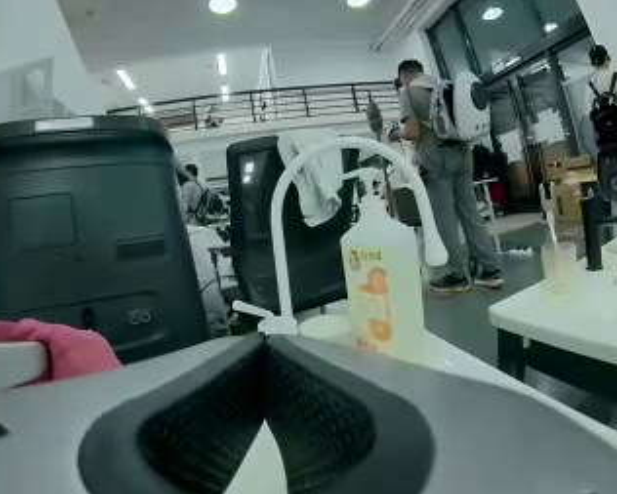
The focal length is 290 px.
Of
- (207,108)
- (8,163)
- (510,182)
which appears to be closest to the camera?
(8,163)

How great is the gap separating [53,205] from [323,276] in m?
0.856

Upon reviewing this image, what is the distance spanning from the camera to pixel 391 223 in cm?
41.1

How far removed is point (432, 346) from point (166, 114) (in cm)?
593.6

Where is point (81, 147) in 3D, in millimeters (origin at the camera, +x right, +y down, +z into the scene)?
(-529, -216, 538)

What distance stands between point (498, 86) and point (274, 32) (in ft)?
15.141

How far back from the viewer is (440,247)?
0.374 m

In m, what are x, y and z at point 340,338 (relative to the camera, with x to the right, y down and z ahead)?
(0.045, 0.127, 0.413)

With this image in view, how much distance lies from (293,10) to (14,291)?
6.575 meters

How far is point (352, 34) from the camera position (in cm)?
582.6

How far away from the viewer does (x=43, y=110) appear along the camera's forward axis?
1210 mm

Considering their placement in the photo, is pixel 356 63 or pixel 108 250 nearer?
pixel 108 250

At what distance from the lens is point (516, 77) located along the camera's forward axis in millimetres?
3896

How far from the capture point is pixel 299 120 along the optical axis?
5566 millimetres

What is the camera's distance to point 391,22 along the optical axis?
5.233m

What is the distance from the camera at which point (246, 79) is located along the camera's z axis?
556.1 centimetres

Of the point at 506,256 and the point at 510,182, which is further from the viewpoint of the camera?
the point at 510,182

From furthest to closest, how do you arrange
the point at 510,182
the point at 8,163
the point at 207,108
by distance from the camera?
the point at 207,108 > the point at 510,182 > the point at 8,163

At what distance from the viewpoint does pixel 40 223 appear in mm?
502

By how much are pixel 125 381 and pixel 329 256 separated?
1043 millimetres

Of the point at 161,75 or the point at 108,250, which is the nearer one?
the point at 108,250

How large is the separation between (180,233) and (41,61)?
5.759 feet

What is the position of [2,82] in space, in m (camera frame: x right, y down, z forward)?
(-1.845, -0.918, 1.037)
